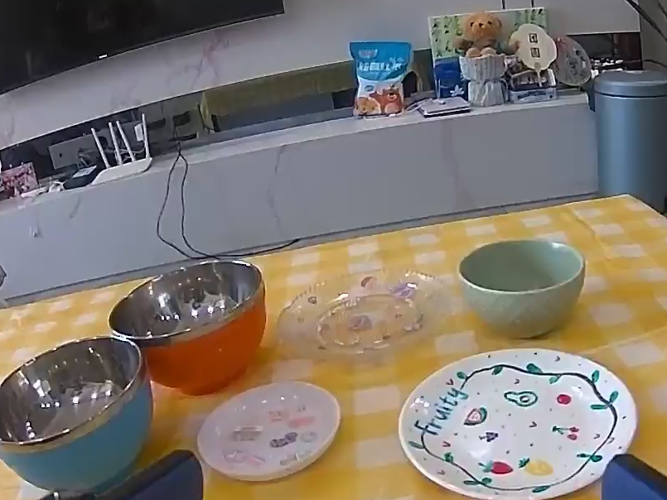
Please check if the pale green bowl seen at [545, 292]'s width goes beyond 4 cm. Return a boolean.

true

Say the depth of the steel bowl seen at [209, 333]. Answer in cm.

42.6 cm

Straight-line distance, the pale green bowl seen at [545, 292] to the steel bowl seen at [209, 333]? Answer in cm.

23.9 cm

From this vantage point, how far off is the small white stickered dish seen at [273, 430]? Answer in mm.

416 mm

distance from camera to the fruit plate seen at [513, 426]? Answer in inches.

15.1 in

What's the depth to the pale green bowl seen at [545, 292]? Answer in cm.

43.6 cm

